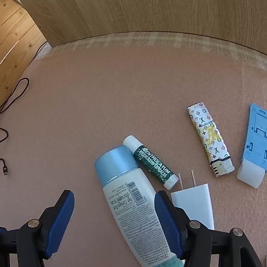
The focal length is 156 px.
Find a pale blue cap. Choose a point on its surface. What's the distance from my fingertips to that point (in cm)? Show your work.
Where the fingertips would meet: at (114, 195), depth ≈ 12.9 cm
Pale blue cap: at (116, 165), depth ≈ 14.7 cm
Forward = object depth − fingertip depth = 14.7 − 12.9 = 1.8 cm
Right of the fingertips ≈ 0.2 cm
Down from the fingertips ≈ -2.5 cm
Distance = √(forward² + right² + down²) = √(1.8² + 0.2² + (-2.5)²) = 3.1 cm
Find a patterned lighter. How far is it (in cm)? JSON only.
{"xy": [210, 141], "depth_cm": 13.3}
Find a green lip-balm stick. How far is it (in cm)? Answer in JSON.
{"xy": [154, 164], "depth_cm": 14.6}
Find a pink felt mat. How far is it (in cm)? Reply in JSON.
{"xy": [87, 109], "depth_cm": 22.3}
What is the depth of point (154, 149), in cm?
16.6
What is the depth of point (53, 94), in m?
0.274
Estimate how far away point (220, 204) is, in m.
0.121
